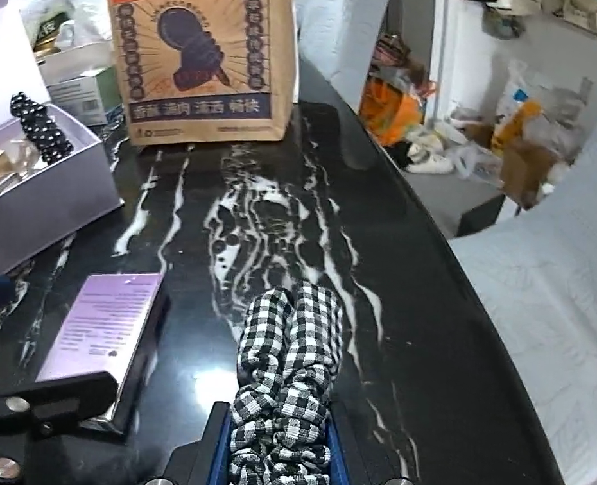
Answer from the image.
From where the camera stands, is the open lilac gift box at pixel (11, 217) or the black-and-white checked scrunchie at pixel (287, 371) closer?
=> the black-and-white checked scrunchie
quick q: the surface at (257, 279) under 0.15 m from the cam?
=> no
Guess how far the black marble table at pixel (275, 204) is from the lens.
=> roughly 0.284 m
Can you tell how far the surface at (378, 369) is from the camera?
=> roughly 0.178 m
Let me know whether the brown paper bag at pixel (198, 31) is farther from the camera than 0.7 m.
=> no
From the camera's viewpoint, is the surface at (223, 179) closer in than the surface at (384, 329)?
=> no
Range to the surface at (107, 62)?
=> roughly 0.431 m
